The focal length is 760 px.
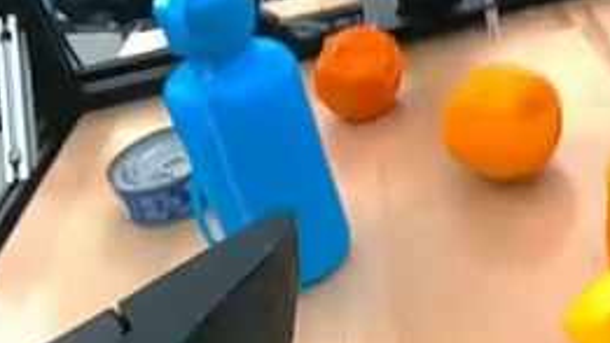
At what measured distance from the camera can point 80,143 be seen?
2.345 ft

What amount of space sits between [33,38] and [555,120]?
0.486 m

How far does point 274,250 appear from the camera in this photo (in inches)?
3.73

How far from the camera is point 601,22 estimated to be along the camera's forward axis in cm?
63.0

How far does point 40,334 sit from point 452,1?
0.435 meters

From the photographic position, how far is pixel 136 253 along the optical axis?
0.541 m

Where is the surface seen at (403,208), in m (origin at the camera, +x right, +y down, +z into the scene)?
(0.065, 0.024, 0.493)

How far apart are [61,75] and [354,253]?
399mm

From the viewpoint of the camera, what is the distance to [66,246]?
57.8 cm

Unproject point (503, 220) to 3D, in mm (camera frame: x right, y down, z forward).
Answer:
(121, 30, 453)

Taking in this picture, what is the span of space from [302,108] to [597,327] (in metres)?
0.187

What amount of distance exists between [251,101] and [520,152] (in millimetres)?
171

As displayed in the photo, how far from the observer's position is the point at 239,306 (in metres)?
0.084

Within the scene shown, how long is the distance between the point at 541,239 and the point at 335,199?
12.2 centimetres

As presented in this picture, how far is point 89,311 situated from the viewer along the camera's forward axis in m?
0.502

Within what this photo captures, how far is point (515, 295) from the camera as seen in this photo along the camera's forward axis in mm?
400

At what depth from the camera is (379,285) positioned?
0.439 meters

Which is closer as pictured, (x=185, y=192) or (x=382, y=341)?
(x=382, y=341)

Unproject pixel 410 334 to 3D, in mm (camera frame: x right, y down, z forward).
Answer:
(56, 85, 400)
